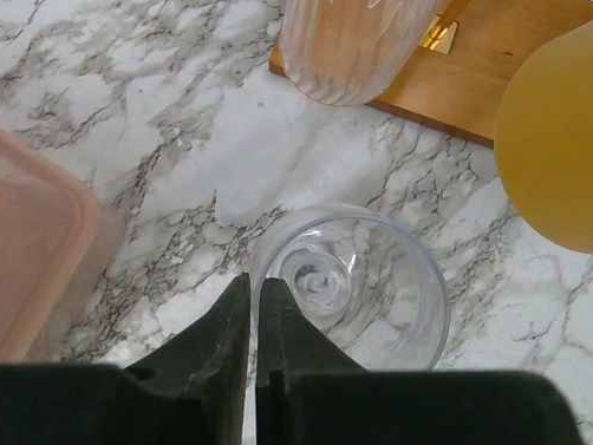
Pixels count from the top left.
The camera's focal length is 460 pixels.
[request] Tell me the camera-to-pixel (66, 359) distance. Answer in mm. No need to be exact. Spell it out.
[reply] Three hundred twenty-eight millimetres.
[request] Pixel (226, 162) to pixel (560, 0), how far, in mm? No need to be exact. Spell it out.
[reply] Two hundred sixty-eight millimetres.
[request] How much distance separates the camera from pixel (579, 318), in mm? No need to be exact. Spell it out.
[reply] Three hundred fifty millimetres.
